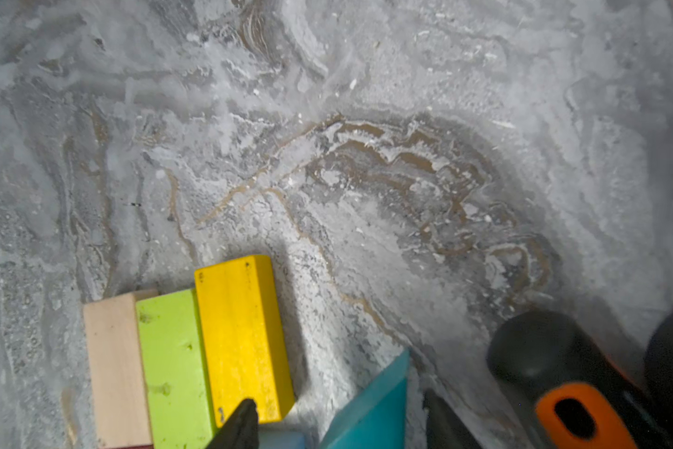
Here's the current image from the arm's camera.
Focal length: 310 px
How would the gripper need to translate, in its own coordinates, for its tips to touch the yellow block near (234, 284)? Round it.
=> Reaching the yellow block near (234, 284) means the fingers travel 4 cm left, 2 cm up and 4 cm forward.
